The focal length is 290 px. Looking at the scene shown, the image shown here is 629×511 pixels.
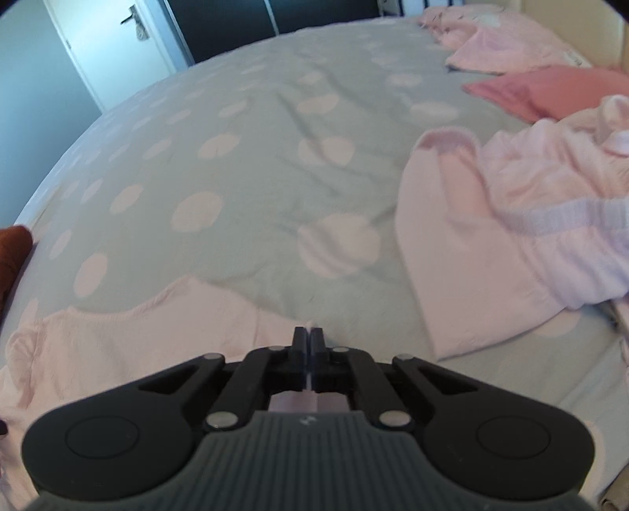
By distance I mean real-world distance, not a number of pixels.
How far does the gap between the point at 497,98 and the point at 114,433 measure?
1.747 ft

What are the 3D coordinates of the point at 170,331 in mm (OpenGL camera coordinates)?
(-124, -60, -237)

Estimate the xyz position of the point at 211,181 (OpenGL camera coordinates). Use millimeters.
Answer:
(-128, 107, -359)

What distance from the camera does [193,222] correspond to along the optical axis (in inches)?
12.52

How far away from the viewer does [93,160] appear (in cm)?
61.9

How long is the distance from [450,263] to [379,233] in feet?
0.220

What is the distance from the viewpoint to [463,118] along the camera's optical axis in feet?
1.077

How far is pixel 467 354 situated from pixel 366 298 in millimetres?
84

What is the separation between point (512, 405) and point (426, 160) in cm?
23.8

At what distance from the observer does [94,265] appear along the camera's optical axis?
326 millimetres

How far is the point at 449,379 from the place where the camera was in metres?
0.072

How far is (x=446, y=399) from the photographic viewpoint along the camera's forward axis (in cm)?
6.0

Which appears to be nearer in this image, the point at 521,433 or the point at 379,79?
the point at 521,433

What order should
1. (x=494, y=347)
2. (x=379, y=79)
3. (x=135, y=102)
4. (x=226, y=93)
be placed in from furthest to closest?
1. (x=135, y=102)
2. (x=226, y=93)
3. (x=379, y=79)
4. (x=494, y=347)

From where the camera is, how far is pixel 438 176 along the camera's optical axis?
0.766 feet

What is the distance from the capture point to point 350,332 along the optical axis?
0.199 m

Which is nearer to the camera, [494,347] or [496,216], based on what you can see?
[494,347]

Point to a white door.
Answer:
(114, 43)
